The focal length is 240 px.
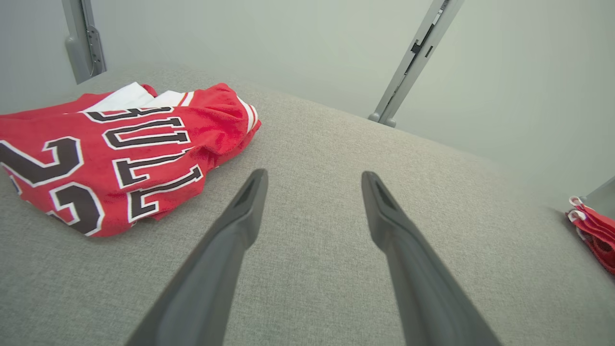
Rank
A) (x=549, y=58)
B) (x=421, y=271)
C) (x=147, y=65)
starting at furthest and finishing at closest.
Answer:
(x=549, y=58), (x=147, y=65), (x=421, y=271)

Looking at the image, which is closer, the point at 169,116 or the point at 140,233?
the point at 140,233

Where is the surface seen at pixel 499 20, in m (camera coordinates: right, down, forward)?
(0.554, -0.416, 0.638)

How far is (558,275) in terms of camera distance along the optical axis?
0.30 metres

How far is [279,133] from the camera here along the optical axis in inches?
13.25

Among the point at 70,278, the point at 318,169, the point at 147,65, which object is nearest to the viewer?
the point at 70,278

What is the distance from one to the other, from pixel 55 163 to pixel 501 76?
1041 millimetres

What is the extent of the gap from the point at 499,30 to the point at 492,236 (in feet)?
2.22

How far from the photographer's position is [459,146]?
0.91 m

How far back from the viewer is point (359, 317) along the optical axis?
0.20 meters

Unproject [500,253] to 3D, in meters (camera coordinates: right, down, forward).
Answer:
(0.251, 0.114, 0.291)

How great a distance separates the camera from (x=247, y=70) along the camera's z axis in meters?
0.79

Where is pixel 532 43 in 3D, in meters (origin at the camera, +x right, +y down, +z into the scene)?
(0.680, -0.367, 0.662)

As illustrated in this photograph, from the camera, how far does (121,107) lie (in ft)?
0.80

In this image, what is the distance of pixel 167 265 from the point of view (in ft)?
0.59

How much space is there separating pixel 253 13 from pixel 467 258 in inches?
30.51

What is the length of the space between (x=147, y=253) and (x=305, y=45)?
71.6 centimetres

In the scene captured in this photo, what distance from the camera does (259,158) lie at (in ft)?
0.94

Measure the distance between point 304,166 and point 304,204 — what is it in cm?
6.0

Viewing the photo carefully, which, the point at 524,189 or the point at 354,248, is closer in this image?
the point at 354,248

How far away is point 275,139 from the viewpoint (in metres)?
0.33

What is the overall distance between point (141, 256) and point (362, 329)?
187 mm

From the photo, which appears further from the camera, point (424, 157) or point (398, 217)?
point (424, 157)
